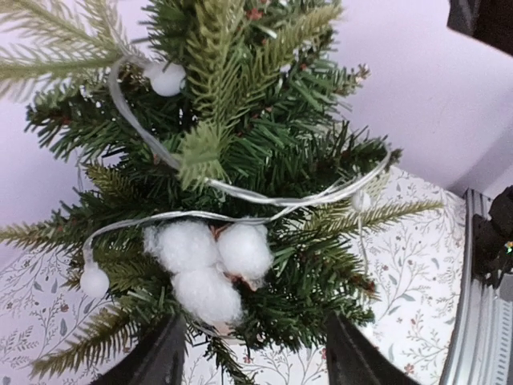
For the jaws to point directly at the tree @ (x=253, y=122), the camera frame direction is up.
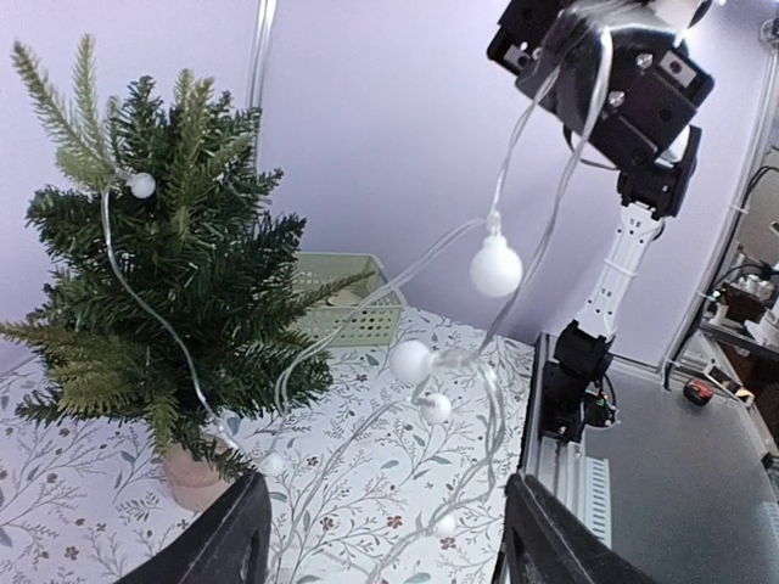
For the jaws to point directly at the white ball @ (x=496, y=267), the camera frame direction is up.
